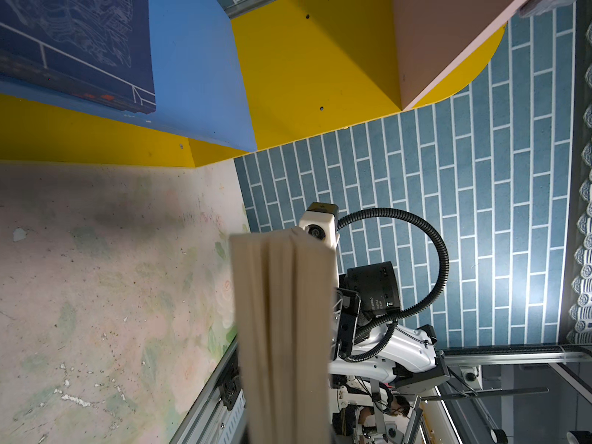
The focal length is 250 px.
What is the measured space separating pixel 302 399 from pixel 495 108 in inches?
31.89

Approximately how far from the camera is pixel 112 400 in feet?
0.851

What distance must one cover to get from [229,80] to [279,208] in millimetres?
433

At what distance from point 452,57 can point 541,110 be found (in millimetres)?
589

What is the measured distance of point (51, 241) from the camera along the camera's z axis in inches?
9.33

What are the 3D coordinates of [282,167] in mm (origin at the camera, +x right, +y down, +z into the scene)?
(-46, -150, 764)

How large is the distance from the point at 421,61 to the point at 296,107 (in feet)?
0.648

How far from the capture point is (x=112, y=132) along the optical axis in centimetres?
32.0

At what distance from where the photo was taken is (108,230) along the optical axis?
0.983 ft

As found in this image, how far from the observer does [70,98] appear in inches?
5.47

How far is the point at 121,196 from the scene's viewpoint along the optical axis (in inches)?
12.90

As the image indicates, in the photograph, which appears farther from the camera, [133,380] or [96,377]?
[133,380]

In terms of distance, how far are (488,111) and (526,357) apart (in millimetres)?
649

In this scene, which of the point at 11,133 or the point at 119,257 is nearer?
the point at 11,133

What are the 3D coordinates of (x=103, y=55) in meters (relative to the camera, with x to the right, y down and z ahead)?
(-0.108, -0.086, 0.141)

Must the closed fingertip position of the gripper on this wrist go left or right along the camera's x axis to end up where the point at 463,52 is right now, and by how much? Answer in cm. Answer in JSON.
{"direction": "right", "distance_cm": 14.5}

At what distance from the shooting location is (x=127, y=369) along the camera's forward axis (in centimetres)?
28.5

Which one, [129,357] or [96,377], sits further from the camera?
[129,357]

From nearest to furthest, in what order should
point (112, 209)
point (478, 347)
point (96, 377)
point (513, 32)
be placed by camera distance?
point (96, 377), point (112, 209), point (513, 32), point (478, 347)

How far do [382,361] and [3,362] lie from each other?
0.481 metres

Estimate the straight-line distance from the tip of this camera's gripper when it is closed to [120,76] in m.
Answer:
0.183

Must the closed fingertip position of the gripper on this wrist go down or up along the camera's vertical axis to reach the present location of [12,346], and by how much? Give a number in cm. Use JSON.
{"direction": "down", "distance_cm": 3.9}

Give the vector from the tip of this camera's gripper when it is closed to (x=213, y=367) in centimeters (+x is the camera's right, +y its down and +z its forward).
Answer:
(-15.4, 20.1, 36.0)

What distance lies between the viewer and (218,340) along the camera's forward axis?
1.589 ft

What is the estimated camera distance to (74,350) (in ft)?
0.772

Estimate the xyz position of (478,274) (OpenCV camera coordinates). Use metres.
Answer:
(0.520, 0.143, 0.726)

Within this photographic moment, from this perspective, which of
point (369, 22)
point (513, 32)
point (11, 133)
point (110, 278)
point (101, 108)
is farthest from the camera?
point (513, 32)
